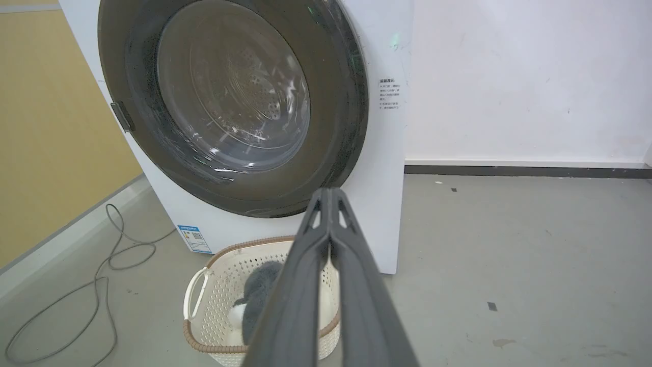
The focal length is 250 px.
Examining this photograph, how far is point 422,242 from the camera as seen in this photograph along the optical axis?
29.05 inches

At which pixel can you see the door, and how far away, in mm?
(234, 102), 507 mm

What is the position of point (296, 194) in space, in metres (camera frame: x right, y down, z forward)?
(-0.056, 0.026, 0.494)

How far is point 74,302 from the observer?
69.3cm

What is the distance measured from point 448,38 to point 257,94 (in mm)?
632

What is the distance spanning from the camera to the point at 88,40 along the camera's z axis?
1.454ft

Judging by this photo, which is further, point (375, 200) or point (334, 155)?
point (375, 200)

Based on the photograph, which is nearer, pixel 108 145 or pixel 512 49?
pixel 512 49

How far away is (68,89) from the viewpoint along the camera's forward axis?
2.808 ft

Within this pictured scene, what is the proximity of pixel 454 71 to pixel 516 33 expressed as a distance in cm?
18.8

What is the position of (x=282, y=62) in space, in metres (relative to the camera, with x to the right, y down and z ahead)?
(-0.073, -0.205, 0.428)

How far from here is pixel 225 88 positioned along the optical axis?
0.491 m

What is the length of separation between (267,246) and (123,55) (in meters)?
0.474

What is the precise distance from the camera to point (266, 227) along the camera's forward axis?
62.1cm

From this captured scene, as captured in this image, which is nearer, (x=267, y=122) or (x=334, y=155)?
(x=334, y=155)

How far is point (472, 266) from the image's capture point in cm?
65.0

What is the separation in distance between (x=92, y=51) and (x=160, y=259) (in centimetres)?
61.9

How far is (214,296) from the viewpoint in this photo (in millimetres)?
548
